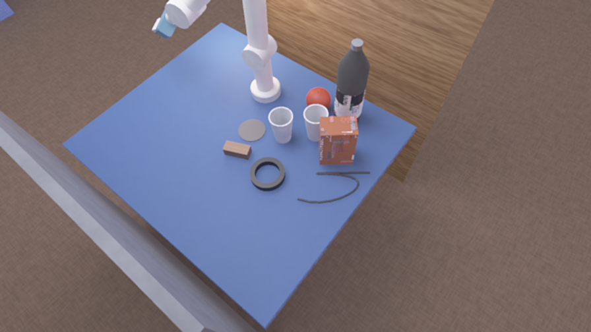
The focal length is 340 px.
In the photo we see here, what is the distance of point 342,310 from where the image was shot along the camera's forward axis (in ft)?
5.018

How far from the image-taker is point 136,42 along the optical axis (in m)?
2.480

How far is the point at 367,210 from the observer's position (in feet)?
5.781

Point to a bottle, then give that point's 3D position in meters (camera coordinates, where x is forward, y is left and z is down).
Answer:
(351,82), at (0.952, -0.156, -0.233)

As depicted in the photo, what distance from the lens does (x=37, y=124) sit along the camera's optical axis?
2134 mm

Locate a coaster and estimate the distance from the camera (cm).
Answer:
(251,130), 114.1 cm

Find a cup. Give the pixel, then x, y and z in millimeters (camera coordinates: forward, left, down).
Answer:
(281, 119), at (1093, 45, -148)

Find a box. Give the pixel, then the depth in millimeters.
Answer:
(338,139), 949 millimeters

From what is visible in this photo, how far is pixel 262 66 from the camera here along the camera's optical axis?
1050 millimetres

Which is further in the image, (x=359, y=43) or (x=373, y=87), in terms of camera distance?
(x=373, y=87)

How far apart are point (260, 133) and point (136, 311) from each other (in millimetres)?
1071

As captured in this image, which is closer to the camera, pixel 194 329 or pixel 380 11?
pixel 194 329

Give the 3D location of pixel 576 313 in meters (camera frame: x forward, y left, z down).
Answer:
(1.485, -1.213, 0.640)

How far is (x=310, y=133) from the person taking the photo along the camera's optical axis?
1.075 meters

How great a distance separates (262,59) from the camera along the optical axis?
1.024 metres

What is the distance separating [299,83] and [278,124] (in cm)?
22.2

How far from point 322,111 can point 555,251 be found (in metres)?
1.395

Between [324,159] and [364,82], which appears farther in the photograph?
[324,159]

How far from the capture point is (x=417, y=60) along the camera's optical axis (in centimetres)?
120.8

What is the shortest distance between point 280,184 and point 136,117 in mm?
578

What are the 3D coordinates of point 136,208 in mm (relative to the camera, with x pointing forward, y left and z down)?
(1020, 473, 126)
